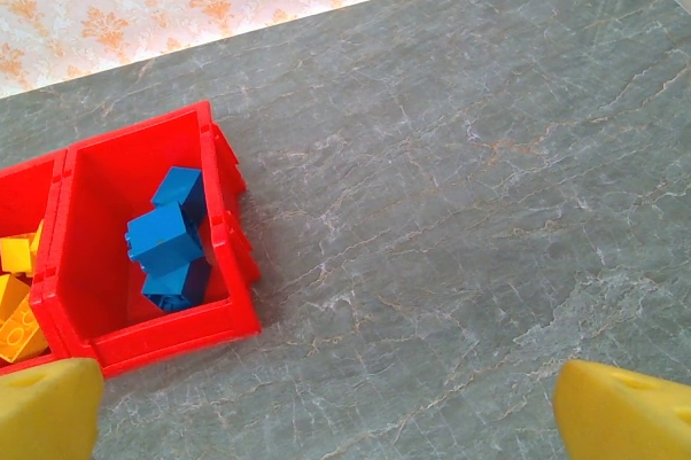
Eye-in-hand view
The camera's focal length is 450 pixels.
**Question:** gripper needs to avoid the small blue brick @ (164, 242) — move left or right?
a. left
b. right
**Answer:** b

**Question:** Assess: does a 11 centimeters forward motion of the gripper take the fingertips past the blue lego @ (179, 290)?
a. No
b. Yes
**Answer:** a

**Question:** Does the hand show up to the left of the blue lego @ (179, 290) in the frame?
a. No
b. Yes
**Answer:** a

